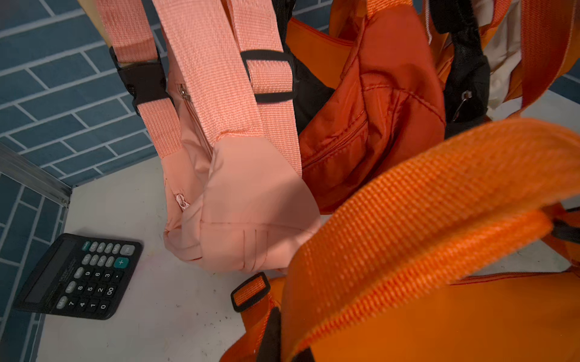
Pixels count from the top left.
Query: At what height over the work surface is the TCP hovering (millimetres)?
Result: 221 mm
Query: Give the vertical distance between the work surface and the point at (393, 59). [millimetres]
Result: 246 mm
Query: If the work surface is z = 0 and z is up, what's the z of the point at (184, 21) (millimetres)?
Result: 290 mm
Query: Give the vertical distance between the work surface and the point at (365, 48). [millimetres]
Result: 252 mm
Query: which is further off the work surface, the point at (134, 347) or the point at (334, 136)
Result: the point at (334, 136)
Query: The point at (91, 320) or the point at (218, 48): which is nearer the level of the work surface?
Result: the point at (91, 320)
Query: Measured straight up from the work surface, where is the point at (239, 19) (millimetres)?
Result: 283 mm
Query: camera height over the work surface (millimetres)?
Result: 327 mm
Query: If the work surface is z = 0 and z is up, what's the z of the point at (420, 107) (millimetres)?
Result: 219 mm
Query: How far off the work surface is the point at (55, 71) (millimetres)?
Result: 195 mm
